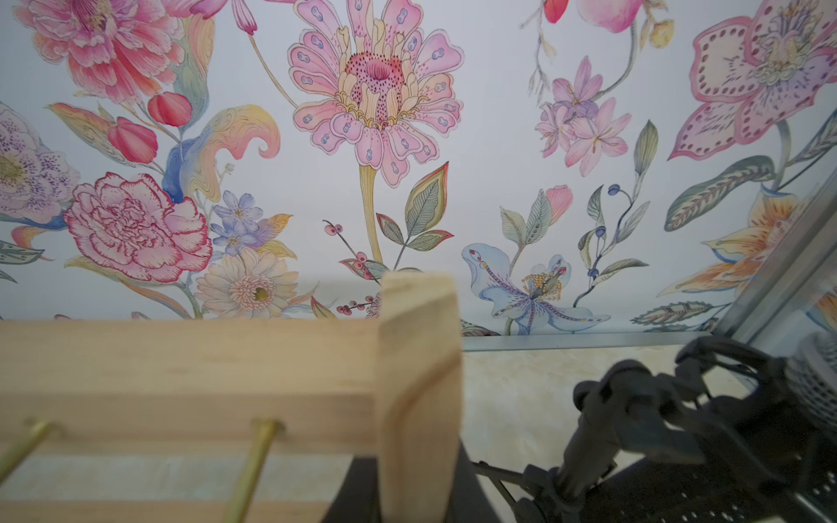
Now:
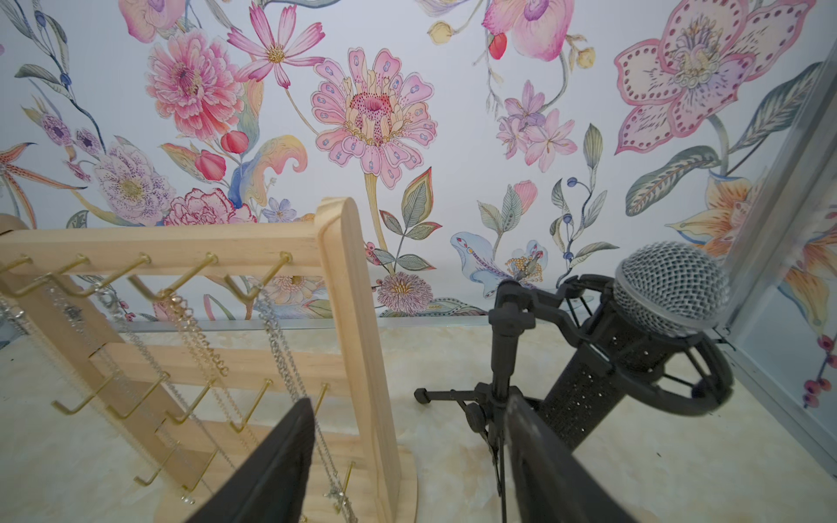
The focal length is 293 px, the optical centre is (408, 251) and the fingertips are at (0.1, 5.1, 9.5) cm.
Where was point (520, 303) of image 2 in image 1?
[655, 406]
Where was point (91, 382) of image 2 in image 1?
out of view
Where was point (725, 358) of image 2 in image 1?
out of view
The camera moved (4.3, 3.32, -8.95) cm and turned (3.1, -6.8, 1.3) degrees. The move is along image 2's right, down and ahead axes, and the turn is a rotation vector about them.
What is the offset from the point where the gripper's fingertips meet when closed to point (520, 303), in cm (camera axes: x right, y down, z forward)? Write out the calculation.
In image 1: (655, 406)
Lens distortion: small
With the camera's turn undone = (655, 406) rotated by (-3.1, 6.8, -1.3) degrees = (736, 441)
Disparity in x = 736 - 520 = 216 px
Pixels from centre = 736 - 408 = 328 px
Depth = (focal length × move right - pixels from centre × move ahead) / disparity = (293 × 4.3 - 328 × (-8.95)) / 216 = (1259.9 - (-2935.6)) / 216 = 4195.5 / 216 = 19.4 cm
Right of the camera = (x - centre x) × depth / focal length = (520 - 408) × 19.4 / 293 = 7.4 cm
Down from the camera = (y - centre y) × depth / focal length = (303 - 251) × 19.4 / 293 = 3.4 cm
Offset = (right, down, depth) - fingertips = (7.4, 3.4, 19.4) - (0.1, 5.1, 9.5) = (7.3, -1.7, 9.9) cm
Is that point where the fingertips would close? no
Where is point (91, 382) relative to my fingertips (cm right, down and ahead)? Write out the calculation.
In image 1: out of view, so can't triangulate
Depth ≈ 20.9 cm
Right of the camera ≈ -22.7 cm
Down from the camera ≈ 8.8 cm
Offset = (right, down, depth) - fingertips = (-22.7, 8.8, 20.9) - (0.1, 5.1, 9.5) = (-22.8, 3.7, 11.4) cm
Is that point where the fingertips would close? no
